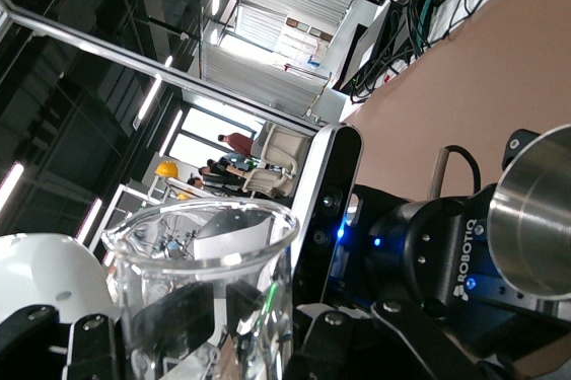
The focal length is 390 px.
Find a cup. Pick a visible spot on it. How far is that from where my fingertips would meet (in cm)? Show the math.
Where the fingertips would meet: at (223, 281), depth ≈ 16.4 cm
Cup: at (204, 266), depth ≈ 9.1 cm
Ahead = object depth − fingertip depth = 9.1 − 16.4 = -7.3 cm
Right of the fingertips ≈ 0.1 cm
Down from the fingertips ≈ -3.0 cm
Distance = √(ahead² + right² + down²) = √((-7.3)² + 0.1² + (-3.0)²) = 7.9 cm
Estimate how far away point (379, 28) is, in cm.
101.9
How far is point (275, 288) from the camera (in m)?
0.10
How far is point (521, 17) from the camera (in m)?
0.48
